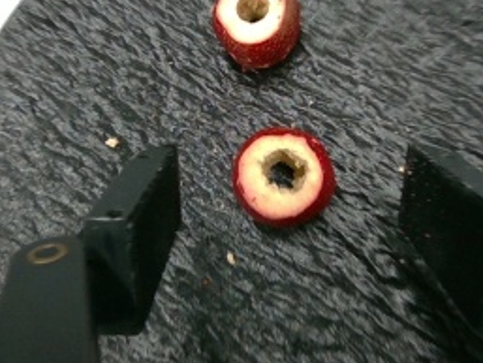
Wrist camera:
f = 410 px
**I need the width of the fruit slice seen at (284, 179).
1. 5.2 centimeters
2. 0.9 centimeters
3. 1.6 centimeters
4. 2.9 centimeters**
4.

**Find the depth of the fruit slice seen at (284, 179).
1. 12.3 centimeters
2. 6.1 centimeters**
1.

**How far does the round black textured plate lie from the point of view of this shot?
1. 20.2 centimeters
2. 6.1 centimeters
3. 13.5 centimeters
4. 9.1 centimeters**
3.

